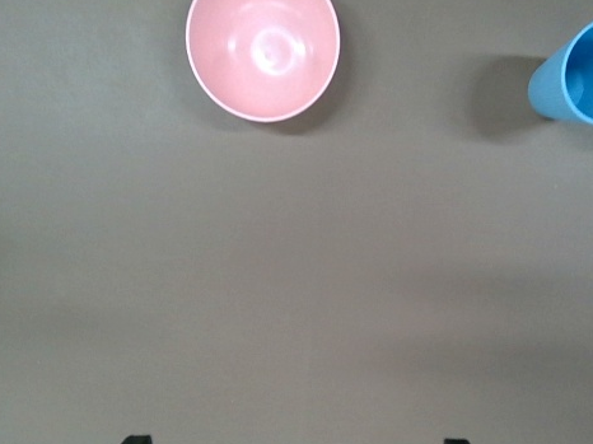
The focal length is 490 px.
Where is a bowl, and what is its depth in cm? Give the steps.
Location: (262, 32)
Edge pixels: (186, 42), (339, 42)
Size in the image = 339 - 186 = 153 px
Real size ~ 13.5 cm
Depth = focal length * real size / size in the image = 490 * 13.5 / 153 = 43.2 cm
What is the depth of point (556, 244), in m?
0.525
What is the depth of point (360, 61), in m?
0.484
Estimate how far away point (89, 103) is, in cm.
49.4
